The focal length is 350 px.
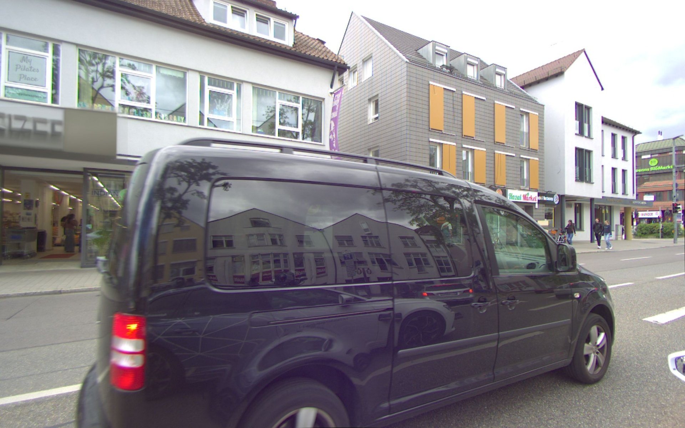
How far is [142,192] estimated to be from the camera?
59.5 inches

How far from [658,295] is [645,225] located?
5856cm

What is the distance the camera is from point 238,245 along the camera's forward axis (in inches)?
125

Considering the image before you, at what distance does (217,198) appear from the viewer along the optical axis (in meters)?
1.69

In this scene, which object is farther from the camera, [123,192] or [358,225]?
[358,225]

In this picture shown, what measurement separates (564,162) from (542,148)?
1827 millimetres

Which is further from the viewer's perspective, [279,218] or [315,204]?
[315,204]

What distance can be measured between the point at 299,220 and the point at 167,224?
0.62 meters

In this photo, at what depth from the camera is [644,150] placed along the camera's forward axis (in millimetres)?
64815

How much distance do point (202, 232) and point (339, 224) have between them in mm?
1505

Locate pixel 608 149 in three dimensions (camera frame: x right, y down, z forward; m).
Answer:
(25.31, -6.15, 33.70)

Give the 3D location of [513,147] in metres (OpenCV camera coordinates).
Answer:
(10.30, -4.07, 21.50)

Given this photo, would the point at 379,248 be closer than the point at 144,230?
No

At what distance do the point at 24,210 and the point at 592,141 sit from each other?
3270 centimetres

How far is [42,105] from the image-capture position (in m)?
10.2

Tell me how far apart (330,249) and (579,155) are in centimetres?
2900

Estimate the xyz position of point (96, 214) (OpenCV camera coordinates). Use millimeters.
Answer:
(-1009, -8, 1428)

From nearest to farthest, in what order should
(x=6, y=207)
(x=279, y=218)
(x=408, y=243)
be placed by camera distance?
1. (x=6, y=207)
2. (x=279, y=218)
3. (x=408, y=243)

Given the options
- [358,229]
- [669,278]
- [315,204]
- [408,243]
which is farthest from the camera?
[669,278]

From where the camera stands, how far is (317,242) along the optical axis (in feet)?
9.94

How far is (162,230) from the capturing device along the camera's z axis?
1504 millimetres

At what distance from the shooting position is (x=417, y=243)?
2209 mm

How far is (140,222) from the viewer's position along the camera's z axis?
4.86 ft
